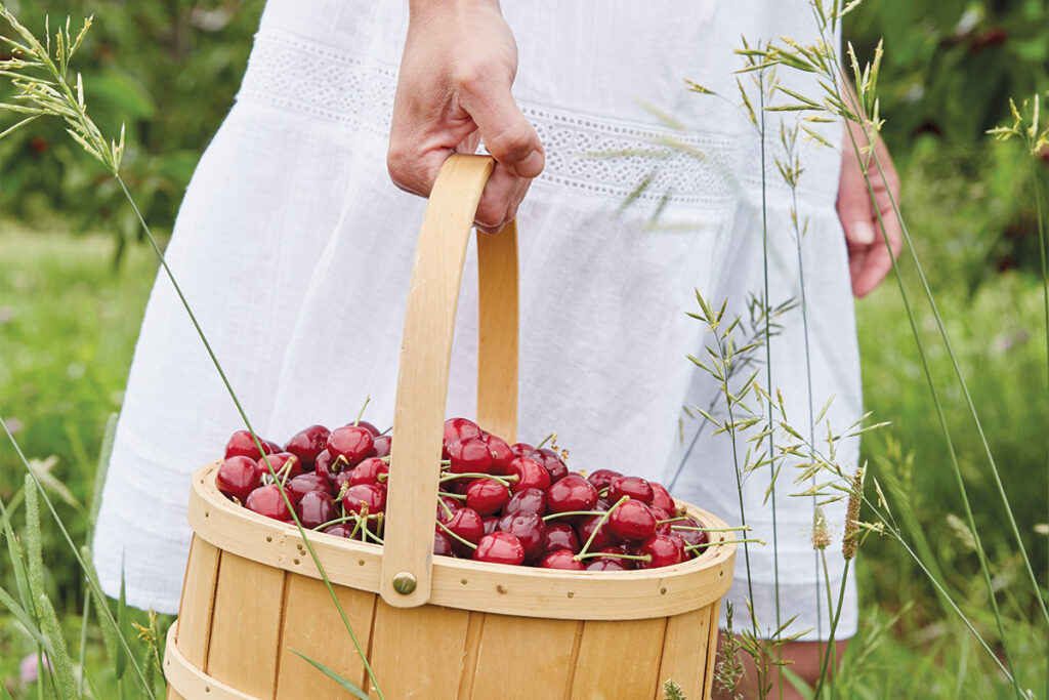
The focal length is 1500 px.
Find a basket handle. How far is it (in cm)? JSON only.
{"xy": [437, 359], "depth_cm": 77.4}
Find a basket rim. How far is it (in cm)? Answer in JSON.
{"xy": [469, 573], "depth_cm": 76.3}
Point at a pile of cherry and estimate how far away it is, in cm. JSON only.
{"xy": [472, 497], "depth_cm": 84.8}
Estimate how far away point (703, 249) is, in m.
1.076
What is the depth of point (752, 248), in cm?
114.4
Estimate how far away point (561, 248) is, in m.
1.064
